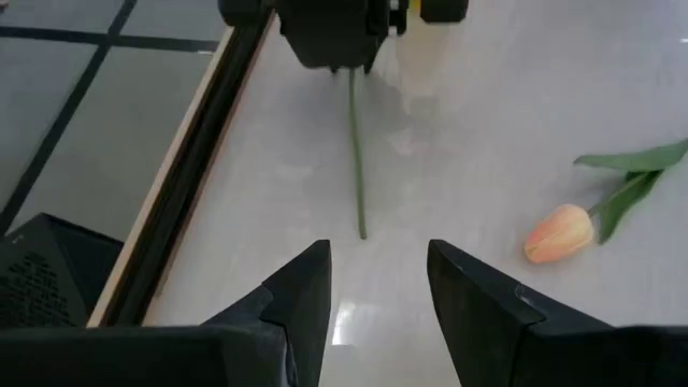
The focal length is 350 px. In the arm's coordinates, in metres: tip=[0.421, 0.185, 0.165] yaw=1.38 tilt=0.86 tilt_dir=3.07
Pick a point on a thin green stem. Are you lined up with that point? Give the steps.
Thin green stem: pixel (359, 160)
Where the gripper would land if it went straight down: (393, 329)
Offset right in the image ≈ -0.020 m
Offset up in the image ≈ 0.135 m
Image right, in the arm's axes = (cos(yaw), sin(yaw)) = (cos(1.38), sin(1.38)) = (0.190, 0.982)
Image up, in the arm's axes = (-sin(yaw), cos(yaw)) = (-0.982, 0.190)
Move = offset right · image right + offset up · image up = -0.020 · (0.190, 0.982) + 0.135 · (-0.982, 0.190) = (-0.136, 0.006) m
Goal = tip + move = (0.421, 0.185) + (-0.136, 0.006) = (0.285, 0.191) m
Distance to move = √((-0.136)² + 0.006²) = 0.136 m
Lined up (within 0.02 m)? 0.136 ≥ 0.02, so no
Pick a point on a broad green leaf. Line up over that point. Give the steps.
Broad green leaf: pixel (634, 191)
Where the gripper would land if it went straight down: (393, 329)
Offset right in the image ≈ 0.187 m
Offset up in the image ≈ 0.092 m
Image right, in the arm's axes = (cos(yaw), sin(yaw)) = (cos(1.38), sin(1.38)) = (0.190, 0.982)
Image up, in the arm's axes = (-sin(yaw), cos(yaw)) = (-0.982, 0.190)
Move = offset right · image right + offset up · image up = 0.187 · (0.190, 0.982) + 0.092 · (-0.982, 0.190) = (-0.055, 0.201) m
Goal = tip + move = (0.421, 0.185) + (-0.055, 0.201) = (0.366, 0.386) m
Distance to move = √((-0.055)² + 0.201²) = 0.208 m
Lined up before the move (within 0.02 m)? 0.208 ≥ 0.02, so no
